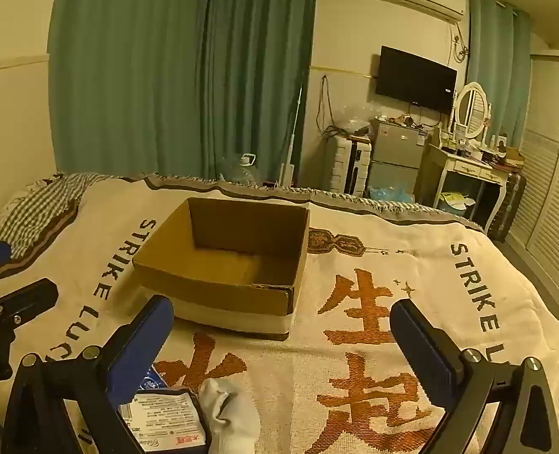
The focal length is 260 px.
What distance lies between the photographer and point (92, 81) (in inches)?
31.25

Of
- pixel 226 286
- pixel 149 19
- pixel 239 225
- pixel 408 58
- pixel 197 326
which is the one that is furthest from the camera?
pixel 408 58

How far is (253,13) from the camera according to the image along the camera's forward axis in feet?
5.314

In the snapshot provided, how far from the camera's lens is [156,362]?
0.288 metres

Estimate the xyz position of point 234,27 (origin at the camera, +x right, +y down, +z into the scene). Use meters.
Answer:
(-0.392, -1.691, 1.694)

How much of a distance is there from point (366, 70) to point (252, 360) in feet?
7.140

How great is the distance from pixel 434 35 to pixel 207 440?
103.59 inches

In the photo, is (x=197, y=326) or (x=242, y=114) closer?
(x=197, y=326)

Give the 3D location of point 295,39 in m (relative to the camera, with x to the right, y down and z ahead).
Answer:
(0.124, -1.556, 1.740)

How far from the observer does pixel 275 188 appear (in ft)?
2.287

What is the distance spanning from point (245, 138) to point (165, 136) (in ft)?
2.635

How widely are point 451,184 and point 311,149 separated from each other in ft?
4.234

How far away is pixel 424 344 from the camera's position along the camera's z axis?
0.240 feet

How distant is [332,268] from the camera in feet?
1.523

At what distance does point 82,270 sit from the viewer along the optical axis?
39.0cm

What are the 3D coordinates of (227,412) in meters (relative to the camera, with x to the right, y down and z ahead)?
(-0.045, 0.160, 0.179)

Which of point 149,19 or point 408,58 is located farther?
point 408,58

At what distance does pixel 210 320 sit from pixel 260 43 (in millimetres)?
2197

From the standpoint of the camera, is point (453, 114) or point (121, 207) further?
point (453, 114)

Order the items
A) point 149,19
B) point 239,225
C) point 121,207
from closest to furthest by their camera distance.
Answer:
point 239,225
point 121,207
point 149,19

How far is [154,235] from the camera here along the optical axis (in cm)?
34.8

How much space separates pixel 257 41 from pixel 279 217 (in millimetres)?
2035

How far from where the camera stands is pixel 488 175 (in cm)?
158.3
